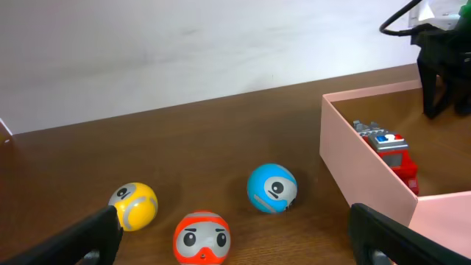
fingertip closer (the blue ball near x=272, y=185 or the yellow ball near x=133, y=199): the blue ball
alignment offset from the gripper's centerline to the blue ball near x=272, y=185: right by 1.6 inches, down by 3.8 inches
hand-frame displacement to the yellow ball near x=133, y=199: left by 4.7 inches, down by 4.7 inches, forward by 5.7 inches
